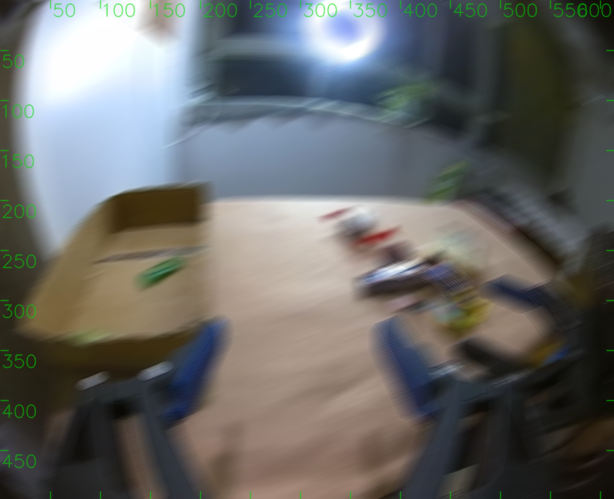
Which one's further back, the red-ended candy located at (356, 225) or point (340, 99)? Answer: point (340, 99)
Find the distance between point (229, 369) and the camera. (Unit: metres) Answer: 0.163 m
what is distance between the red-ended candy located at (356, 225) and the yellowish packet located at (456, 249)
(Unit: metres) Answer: 0.149 m
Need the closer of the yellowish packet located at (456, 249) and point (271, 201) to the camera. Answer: the yellowish packet located at (456, 249)
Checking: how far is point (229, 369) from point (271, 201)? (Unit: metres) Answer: 0.316 m
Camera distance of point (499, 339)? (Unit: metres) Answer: 0.203 m
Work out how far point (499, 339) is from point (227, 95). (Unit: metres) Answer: 1.623 m
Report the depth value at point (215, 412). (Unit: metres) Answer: 0.131 m
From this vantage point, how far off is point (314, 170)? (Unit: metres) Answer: 0.840 m
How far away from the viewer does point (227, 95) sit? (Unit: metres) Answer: 1.214 m
